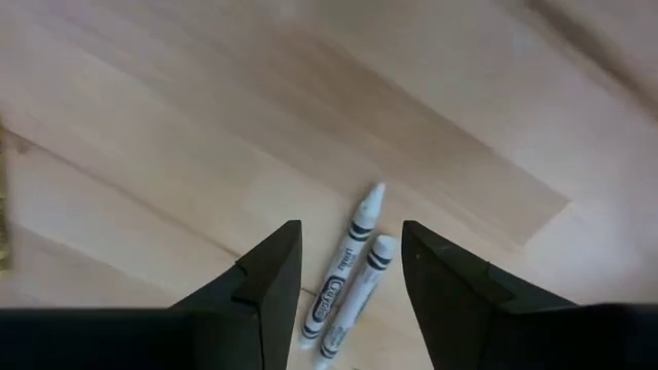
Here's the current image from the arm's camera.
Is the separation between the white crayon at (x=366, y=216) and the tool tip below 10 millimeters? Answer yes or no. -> No
